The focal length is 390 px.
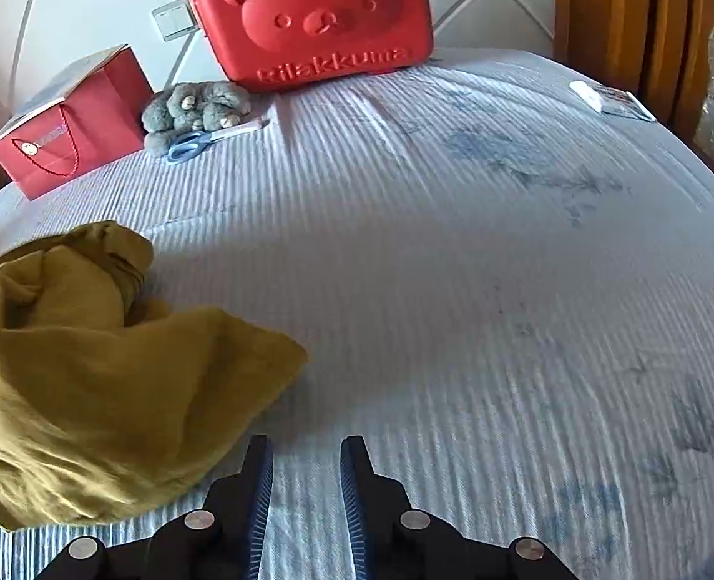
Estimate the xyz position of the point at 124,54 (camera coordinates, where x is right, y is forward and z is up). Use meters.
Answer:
(-0.308, 0.399, 0.357)

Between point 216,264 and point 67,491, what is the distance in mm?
203

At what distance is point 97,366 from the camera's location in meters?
0.158

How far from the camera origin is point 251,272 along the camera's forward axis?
0.928 feet

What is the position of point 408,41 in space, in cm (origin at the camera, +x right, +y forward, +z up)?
(8.0, 43.7, 33.6)

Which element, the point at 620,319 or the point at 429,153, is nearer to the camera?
the point at 620,319

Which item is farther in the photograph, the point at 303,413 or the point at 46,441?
the point at 303,413

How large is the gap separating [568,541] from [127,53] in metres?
0.695

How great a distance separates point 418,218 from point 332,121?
0.634 feet

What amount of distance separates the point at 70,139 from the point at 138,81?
13.0 centimetres

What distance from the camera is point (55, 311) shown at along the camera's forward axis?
0.187 meters

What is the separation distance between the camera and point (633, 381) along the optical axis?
19.5 centimetres

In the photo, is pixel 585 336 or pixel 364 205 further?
pixel 364 205

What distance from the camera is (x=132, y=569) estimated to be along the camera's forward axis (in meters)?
0.053

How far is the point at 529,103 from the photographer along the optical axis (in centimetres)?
41.2

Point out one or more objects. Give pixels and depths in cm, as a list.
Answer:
- garment (88, 386): 15.1 cm

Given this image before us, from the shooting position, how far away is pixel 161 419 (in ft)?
0.545

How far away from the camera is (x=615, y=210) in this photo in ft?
0.939
